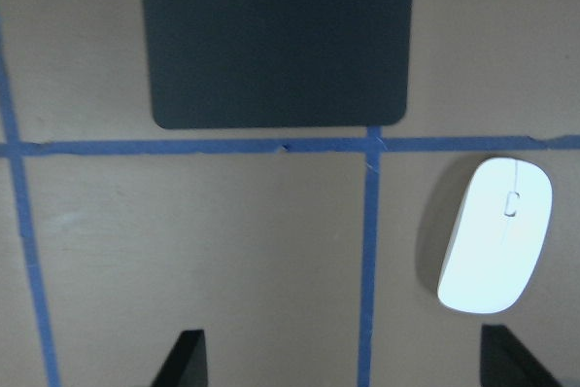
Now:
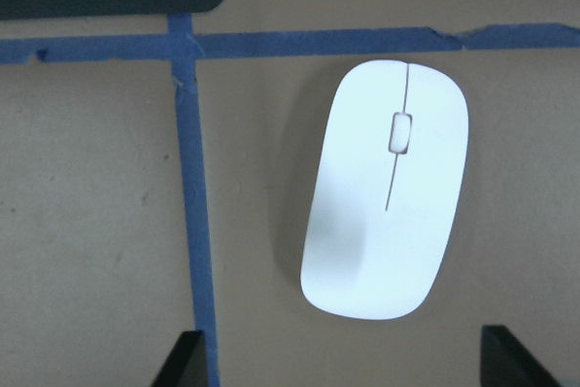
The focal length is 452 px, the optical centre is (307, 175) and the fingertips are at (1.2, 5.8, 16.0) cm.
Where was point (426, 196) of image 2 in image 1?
[525, 241]
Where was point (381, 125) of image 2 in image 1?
[500, 199]
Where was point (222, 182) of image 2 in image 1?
[388, 226]
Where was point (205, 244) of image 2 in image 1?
[372, 264]
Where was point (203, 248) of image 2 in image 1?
[370, 266]
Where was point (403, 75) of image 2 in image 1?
[514, 168]
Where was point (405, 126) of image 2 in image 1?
[515, 200]
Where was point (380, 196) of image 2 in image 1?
[496, 241]
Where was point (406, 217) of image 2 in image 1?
[509, 252]
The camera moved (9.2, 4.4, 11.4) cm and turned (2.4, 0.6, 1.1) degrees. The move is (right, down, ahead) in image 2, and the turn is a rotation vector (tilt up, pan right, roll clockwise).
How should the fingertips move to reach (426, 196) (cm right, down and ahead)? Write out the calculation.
Match in image 1: (525, 241)
Lens distortion: small
With the camera's turn undone = (525, 241) rotated by (-2.4, -0.6, -1.1) degrees = (522, 256)
Disparity in x = 522 - 426 = 96 px
Pixels from centre = 522 - 307 = 215 px
Depth = (focal length * move right - pixels from centre * move ahead) / disparity = (452 * 9.2 - 215 * 11.4) / 96 = (4158.4 - 2451) / 96 = 1707.4 / 96 = 17.8 cm
Right of the camera = (x - centre x) * depth / focal length = (426 - 307) * 17.8 / 452 = 4.7 cm
Down from the camera = (y - centre y) * depth / focal length = (196 - 175) * 17.8 / 452 = 0.8 cm
Offset = (right, down, depth) - fingertips = (4.7, 0.8, 17.8) - (1.2, 5.8, 16.0) = (3.5, -5.0, 1.8) cm
Between the fingers? no
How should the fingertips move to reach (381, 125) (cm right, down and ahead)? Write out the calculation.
Match in image 1: (500, 199)
Lens distortion: small
With the camera's turn undone = (500, 199) rotated by (-2.4, -0.6, -1.1) degrees = (496, 214)
Disparity in x = 496 - 381 = 115 px
Pixels from centre = 496 - 307 = 189 px
Depth = (focal length * move right - pixels from centre * move ahead) / disparity = (452 * 9.2 - 189 * 11.4) / 115 = (4158.4 - 2154.6) / 115 = 2003.8 / 115 = 17.4 cm
Right of the camera = (x - centre x) * depth / focal length = (381 - 307) * 17.4 / 452 = 2.8 cm
Down from the camera = (y - centre y) * depth / focal length = (125 - 175) * 17.4 / 452 = -1.9 cm
Offset = (right, down, depth) - fingertips = (2.8, -1.9, 17.4) - (1.2, 5.8, 16.0) = (1.6, -7.7, 1.4) cm
Between the fingers? no
